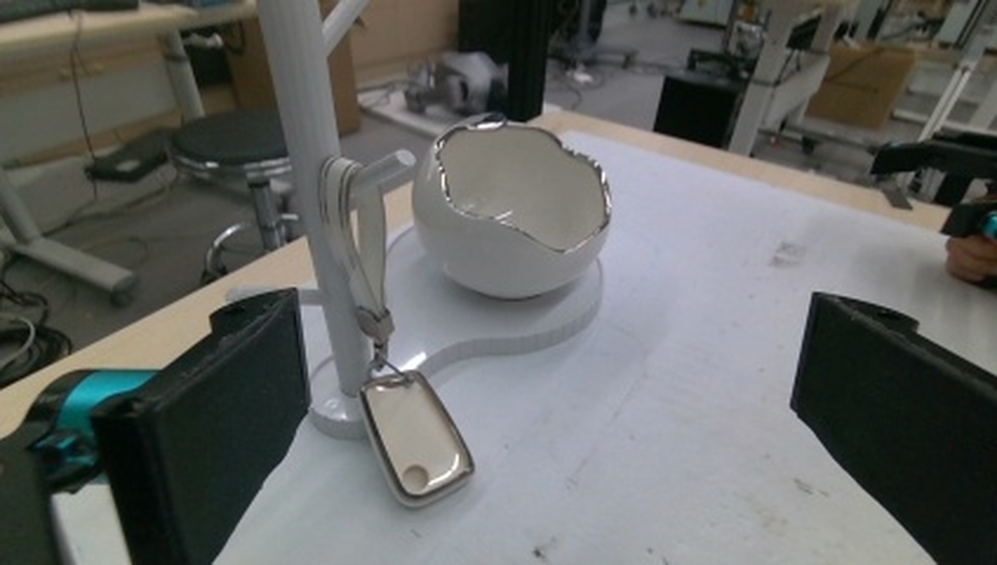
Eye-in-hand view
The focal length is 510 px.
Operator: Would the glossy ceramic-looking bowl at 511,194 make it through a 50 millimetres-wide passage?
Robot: No.
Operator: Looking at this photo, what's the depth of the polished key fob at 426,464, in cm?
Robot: 24.7
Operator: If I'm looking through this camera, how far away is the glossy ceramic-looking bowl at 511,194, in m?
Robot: 0.385
